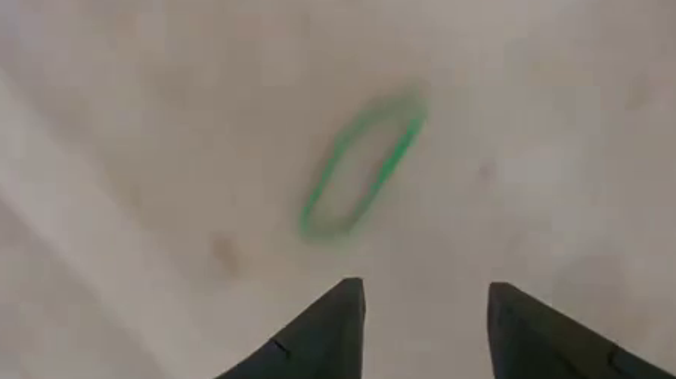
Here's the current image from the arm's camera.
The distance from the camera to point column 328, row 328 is 0.078 metres.
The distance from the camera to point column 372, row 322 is 0.249 metres.
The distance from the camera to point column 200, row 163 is 0.232 metres.
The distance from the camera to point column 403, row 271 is 0.238 metres.
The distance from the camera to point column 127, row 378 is 0.275 metres.
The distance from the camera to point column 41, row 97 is 0.231 metres.
